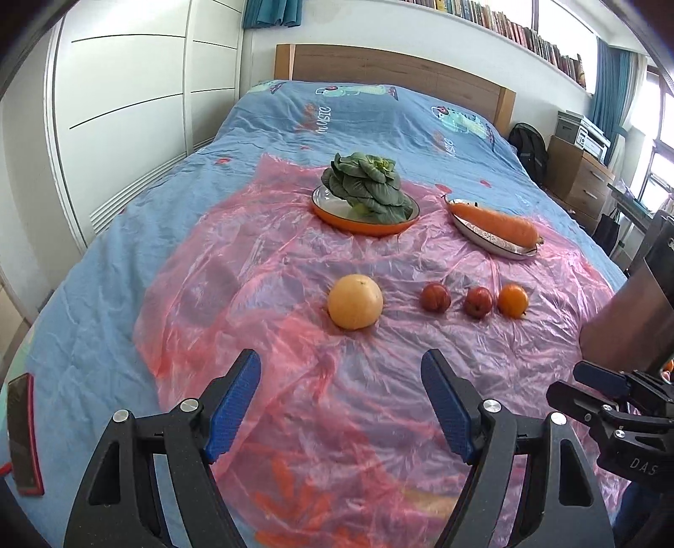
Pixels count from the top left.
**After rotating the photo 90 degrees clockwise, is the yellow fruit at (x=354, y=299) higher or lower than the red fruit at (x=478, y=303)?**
higher

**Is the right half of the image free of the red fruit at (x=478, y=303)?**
no

